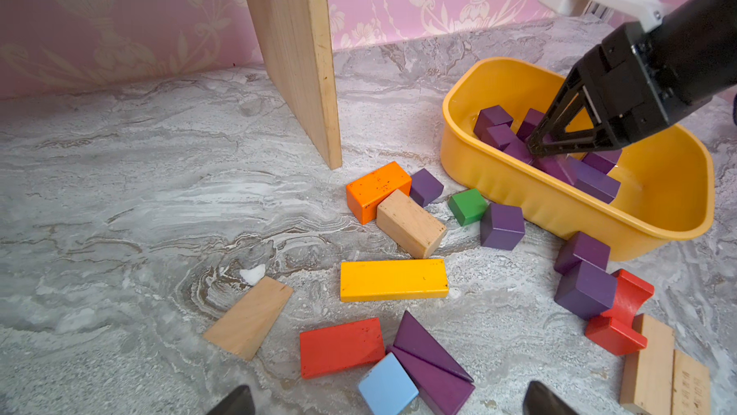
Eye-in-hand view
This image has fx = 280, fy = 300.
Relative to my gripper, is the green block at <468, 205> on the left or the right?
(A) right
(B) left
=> A
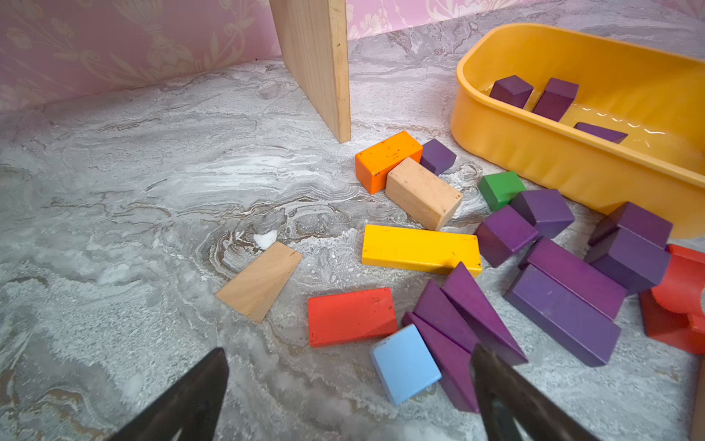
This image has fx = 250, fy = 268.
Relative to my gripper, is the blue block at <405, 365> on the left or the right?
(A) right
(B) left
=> A
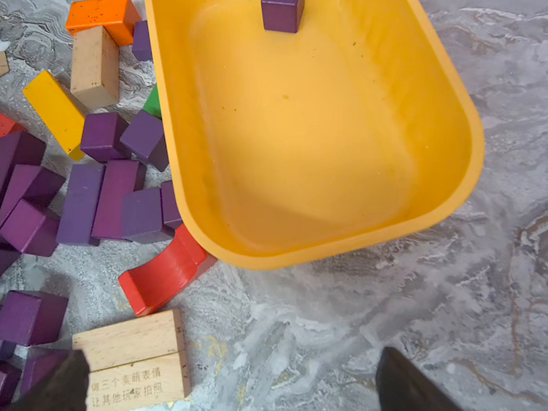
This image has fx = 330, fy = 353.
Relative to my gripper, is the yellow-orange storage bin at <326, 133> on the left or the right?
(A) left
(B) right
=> B
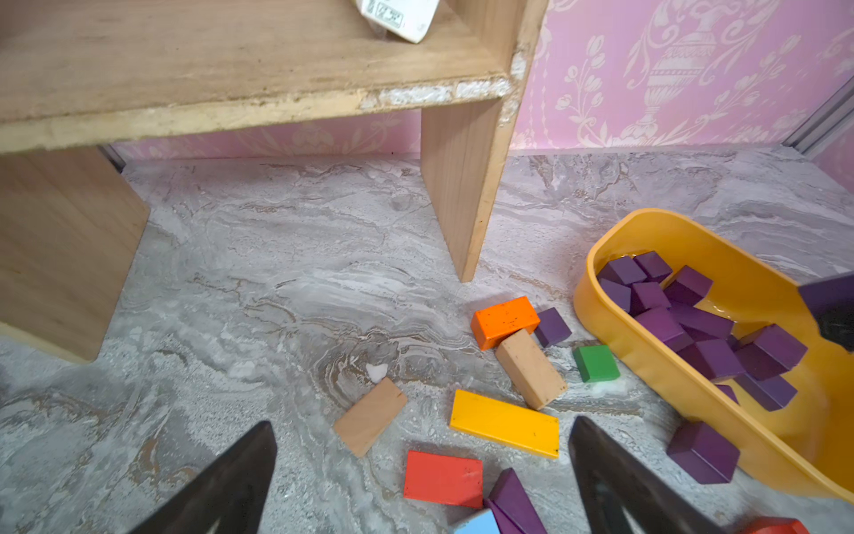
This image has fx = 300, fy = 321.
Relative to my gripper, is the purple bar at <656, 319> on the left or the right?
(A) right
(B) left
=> A
